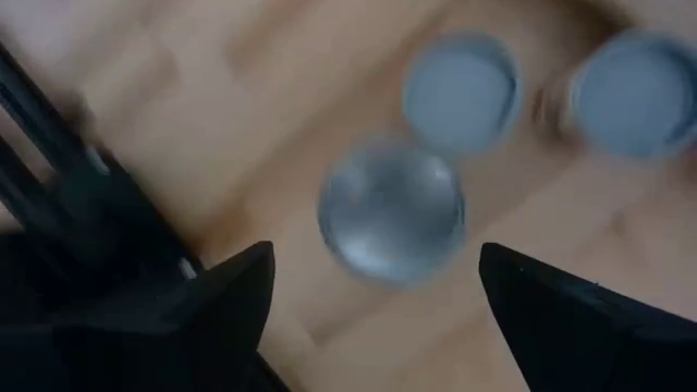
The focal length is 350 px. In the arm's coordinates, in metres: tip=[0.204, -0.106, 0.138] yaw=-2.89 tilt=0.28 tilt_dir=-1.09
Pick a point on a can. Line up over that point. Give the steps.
Can: pixel (389, 213)
Where the gripper would land: (381, 233)
Error right in the image ≈ 0.003 m
Error up in the image ≈ 0.009 m
Image right, in the arm's axes = (cos(yaw), sin(yaw)) = (cos(-2.89), sin(-2.89)) = (-0.969, -0.249)
Image up, in the arm's axes = (-sin(yaw), cos(yaw)) = (0.249, -0.969)
Move = error right × image right + error up × image up = 0.003 × (-0.969, -0.249) + 0.009 × (0.249, -0.969) = (-0.001, -0.009) m
Goal = tip + move = (0.204, -0.106) + (-0.001, -0.009) = (0.203, -0.115) m
Distance to move = √((-0.001)² + (-0.009)²) = 0.009 m
Lined up to begin with (within 0.02 m)? 0.009 < 0.02, so yes
